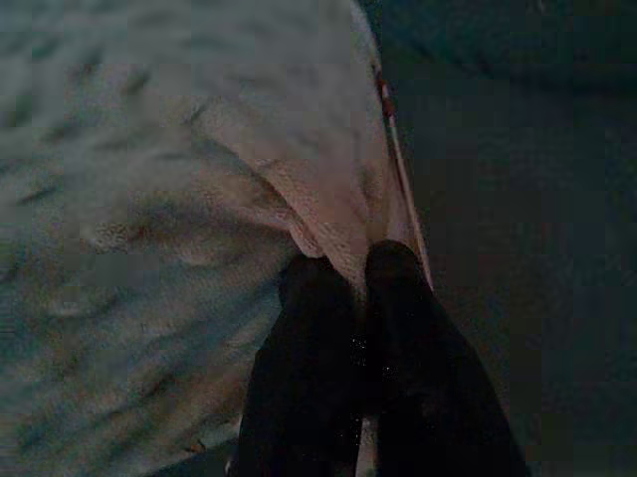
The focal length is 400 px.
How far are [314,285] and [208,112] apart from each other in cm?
4.9

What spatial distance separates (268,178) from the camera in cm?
8.4

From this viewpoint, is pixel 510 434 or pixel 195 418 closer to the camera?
pixel 510 434

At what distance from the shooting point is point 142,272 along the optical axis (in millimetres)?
87

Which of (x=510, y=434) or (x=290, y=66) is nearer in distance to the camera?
(x=510, y=434)

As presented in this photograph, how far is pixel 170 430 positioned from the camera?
0.299 feet

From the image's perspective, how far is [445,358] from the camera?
0.061 meters

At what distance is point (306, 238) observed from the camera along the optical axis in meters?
0.082

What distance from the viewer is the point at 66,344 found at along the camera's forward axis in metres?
0.086

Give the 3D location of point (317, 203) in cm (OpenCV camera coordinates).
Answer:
(0.0, -0.6, 8.1)

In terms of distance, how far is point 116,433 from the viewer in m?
0.088

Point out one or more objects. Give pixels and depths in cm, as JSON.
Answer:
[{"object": "fabric", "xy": [328, 225], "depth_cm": 8.0}]

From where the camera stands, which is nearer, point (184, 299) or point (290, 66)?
point (184, 299)

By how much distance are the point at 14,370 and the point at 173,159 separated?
0.056 m

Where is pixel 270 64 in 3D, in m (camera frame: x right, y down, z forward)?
(-0.013, -0.046, 0.108)

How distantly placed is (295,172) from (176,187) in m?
0.026

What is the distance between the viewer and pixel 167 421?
90 mm
